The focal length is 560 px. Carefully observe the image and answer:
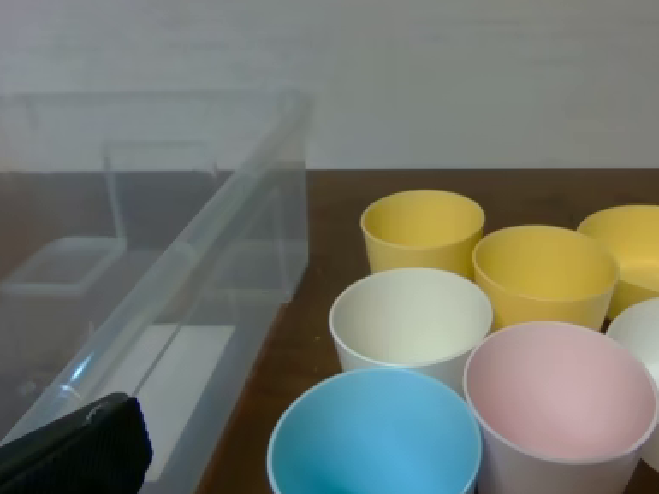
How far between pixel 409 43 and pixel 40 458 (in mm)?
539

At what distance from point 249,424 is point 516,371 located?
15.9 cm

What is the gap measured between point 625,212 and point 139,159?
0.383 meters

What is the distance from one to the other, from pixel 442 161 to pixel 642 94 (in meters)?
0.216

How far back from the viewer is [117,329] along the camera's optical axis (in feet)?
0.629

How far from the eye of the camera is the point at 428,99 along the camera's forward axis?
0.573 metres

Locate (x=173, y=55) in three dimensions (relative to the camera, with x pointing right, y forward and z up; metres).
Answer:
(-0.159, 0.602, 0.200)

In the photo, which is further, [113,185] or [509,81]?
[509,81]

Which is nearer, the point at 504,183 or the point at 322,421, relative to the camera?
the point at 322,421

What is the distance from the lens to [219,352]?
30.5 centimetres

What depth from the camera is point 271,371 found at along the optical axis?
362 millimetres

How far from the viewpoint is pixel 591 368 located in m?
0.234

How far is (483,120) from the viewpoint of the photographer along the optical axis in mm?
572

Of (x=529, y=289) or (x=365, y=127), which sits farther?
(x=365, y=127)

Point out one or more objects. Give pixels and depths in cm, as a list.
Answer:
- blue cup [374,450]: 24.8 cm
- pink cup [562,400]: 24.9 cm

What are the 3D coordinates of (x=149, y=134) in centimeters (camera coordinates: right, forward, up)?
(-13.8, 45.5, 8.8)

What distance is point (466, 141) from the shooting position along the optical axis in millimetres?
588

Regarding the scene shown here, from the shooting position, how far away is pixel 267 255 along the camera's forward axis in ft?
1.183
